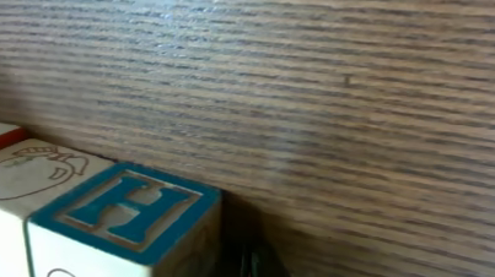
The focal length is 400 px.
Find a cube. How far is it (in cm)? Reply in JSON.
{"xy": [124, 234], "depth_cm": 7.7}
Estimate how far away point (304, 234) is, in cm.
9.0
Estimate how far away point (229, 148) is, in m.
0.09
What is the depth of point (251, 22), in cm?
8.0
